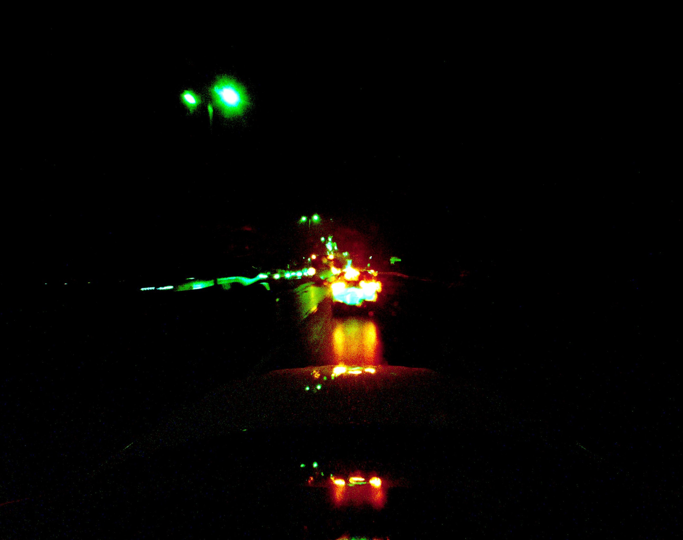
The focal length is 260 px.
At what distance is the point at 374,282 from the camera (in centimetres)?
983

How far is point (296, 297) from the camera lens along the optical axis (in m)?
14.6

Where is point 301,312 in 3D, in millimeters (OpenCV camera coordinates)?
(-1572, 1536, 9022)

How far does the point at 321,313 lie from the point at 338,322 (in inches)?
68.3

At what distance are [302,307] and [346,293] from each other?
2.47 m

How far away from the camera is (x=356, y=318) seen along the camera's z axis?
27.0 feet

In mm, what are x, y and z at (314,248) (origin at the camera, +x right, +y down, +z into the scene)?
(-5368, -3292, 42924)

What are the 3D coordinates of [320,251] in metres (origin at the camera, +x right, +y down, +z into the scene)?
(-4.30, -2.78, 43.32)

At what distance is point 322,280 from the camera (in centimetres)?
2762

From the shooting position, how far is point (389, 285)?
3983 centimetres

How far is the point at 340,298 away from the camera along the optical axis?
9.11 meters

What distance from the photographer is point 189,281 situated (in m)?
20.5

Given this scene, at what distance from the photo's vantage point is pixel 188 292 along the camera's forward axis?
10120 millimetres

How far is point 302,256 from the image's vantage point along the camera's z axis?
140ft

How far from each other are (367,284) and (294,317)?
282 centimetres
